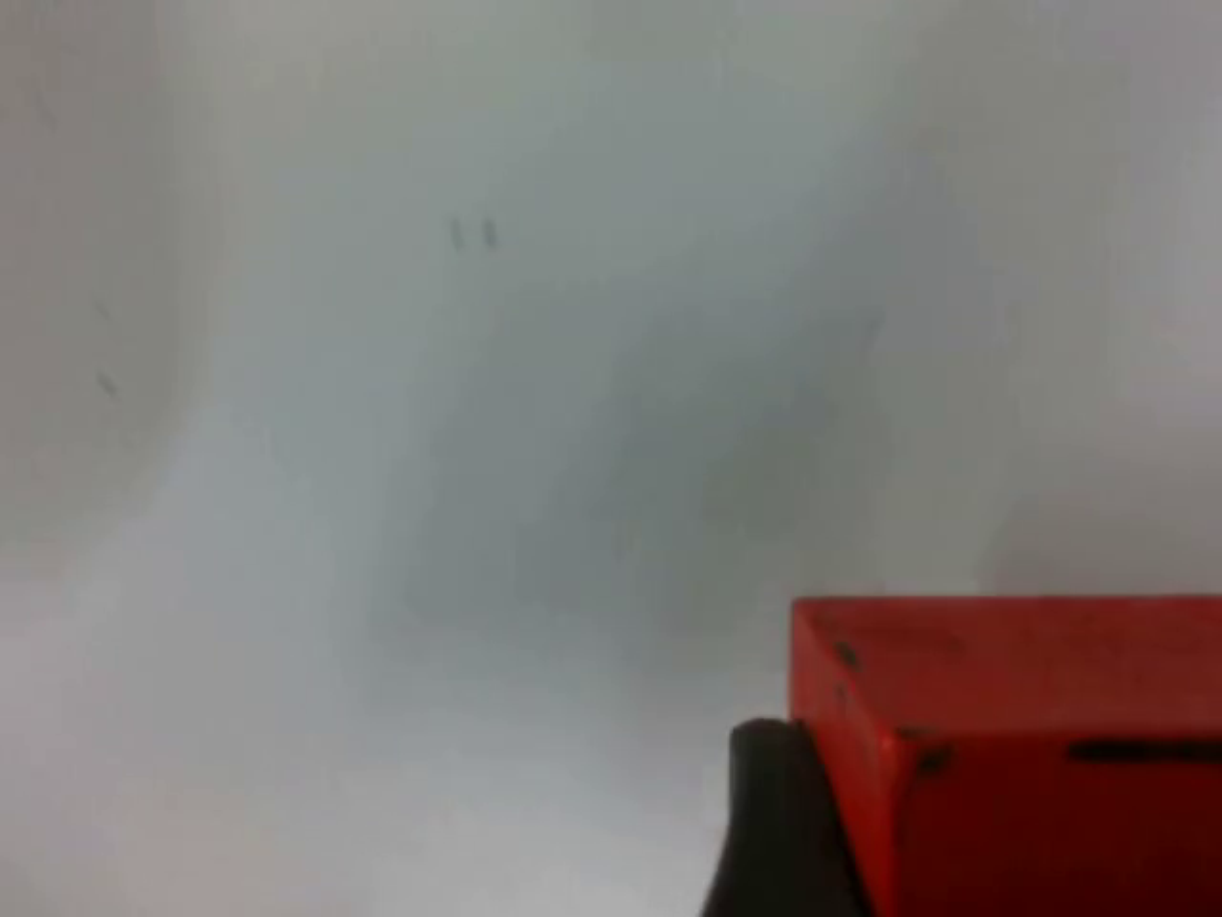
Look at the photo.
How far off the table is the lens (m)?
approx. 0.165 m
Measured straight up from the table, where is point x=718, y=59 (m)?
approx. 0.000 m
